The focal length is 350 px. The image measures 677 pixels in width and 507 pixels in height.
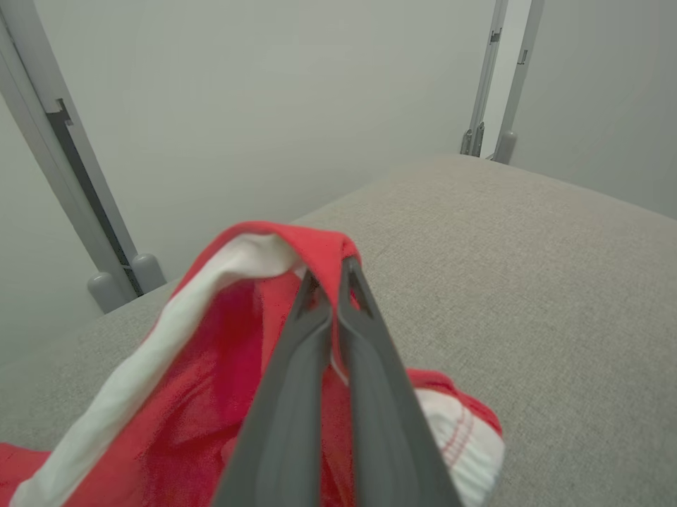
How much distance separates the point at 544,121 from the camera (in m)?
0.892

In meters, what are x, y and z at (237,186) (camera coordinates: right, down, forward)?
(-0.188, -0.125, 0.639)

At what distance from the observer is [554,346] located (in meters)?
0.264

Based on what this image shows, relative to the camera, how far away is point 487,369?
9.78 inches

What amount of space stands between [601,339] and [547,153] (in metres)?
0.819

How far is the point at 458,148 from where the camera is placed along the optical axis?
1.055 m

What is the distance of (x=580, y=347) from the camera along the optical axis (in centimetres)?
26.4

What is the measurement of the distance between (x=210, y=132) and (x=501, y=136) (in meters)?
0.826

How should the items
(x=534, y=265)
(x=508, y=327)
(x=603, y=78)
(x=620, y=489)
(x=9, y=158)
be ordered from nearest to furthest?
(x=620, y=489), (x=508, y=327), (x=534, y=265), (x=9, y=158), (x=603, y=78)

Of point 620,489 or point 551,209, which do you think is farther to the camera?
point 551,209

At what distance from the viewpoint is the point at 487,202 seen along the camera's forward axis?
44.6 centimetres

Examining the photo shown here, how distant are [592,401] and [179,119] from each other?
592mm

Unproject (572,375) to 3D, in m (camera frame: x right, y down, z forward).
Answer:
(0.169, 0.089, 0.245)

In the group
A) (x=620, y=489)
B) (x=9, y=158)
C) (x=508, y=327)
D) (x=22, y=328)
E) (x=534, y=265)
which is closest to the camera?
(x=620, y=489)

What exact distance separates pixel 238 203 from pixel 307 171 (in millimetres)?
165

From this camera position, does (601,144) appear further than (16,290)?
Yes

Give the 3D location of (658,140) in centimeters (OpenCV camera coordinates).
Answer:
(71.4, -25.2, 72.5)

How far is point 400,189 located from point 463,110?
0.644 m

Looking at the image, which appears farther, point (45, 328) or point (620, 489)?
point (45, 328)

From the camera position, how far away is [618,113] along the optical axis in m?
0.760

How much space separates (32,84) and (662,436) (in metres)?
0.691

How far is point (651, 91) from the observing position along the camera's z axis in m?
0.696

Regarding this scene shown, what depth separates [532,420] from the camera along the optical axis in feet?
0.721
